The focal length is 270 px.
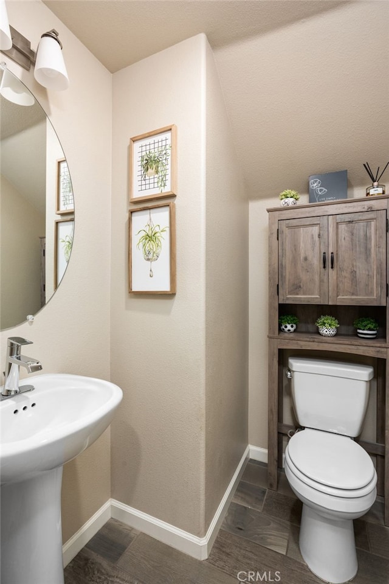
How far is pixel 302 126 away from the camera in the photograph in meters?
1.61

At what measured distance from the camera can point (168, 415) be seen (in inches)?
53.2

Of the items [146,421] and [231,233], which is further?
[231,233]

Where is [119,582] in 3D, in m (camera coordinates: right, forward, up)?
(-0.32, 1.17, -1.24)

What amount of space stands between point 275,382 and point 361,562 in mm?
885

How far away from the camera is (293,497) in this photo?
1695 mm

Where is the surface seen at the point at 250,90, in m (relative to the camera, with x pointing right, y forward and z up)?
(0.31, 1.52, 1.11)

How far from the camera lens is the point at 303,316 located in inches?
76.8

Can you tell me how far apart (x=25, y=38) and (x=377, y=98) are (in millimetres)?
1665

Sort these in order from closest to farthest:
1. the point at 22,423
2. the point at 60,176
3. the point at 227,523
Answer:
1. the point at 22,423
2. the point at 60,176
3. the point at 227,523

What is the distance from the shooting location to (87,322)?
1.37 meters

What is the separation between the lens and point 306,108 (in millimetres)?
1533

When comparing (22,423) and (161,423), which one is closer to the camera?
(22,423)

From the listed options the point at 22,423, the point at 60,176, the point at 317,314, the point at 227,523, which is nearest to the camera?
the point at 22,423

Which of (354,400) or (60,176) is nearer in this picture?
(60,176)

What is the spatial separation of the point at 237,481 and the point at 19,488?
4.65ft

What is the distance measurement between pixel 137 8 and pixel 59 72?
498mm

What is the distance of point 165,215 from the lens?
1.33 meters

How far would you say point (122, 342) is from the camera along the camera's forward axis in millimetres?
1476

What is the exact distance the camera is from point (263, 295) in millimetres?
2096

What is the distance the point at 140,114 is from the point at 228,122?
54 centimetres

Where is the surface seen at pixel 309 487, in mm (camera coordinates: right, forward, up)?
(515, 1223, -873)

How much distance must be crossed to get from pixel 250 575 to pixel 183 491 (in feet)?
1.43
